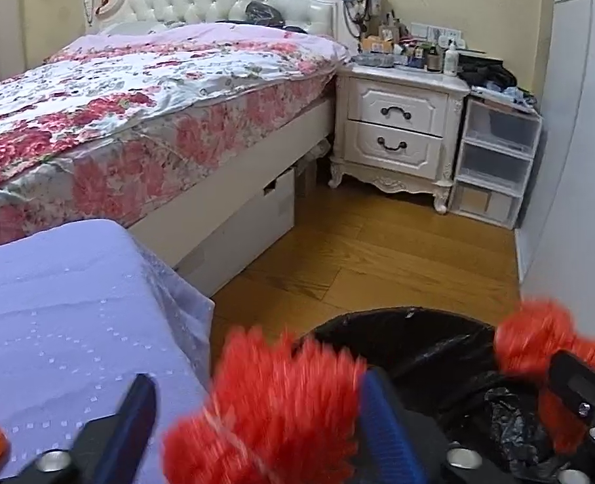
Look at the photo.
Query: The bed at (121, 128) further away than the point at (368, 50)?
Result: No
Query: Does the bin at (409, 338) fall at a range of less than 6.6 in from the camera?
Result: No
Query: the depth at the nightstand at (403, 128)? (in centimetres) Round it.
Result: Its depth is about 155 cm.
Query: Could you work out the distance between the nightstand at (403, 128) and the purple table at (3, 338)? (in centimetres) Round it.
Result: roughly 157 cm
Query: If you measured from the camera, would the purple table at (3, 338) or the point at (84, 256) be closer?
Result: The nearer one is the purple table at (3, 338).
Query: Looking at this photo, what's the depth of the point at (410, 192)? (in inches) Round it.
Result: It's roughly 70 in from the lens.
